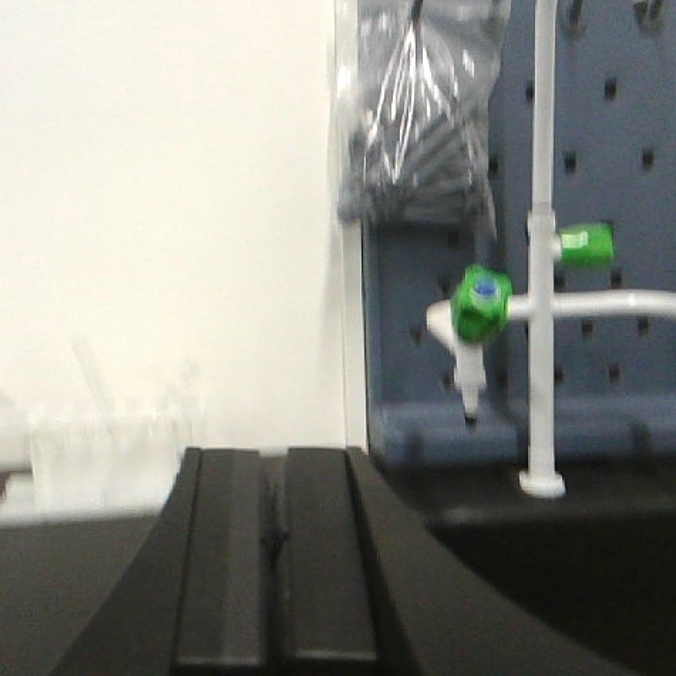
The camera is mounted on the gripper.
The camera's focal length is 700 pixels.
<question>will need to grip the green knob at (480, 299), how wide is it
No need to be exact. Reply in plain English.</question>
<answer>0.04 m or so.</answer>
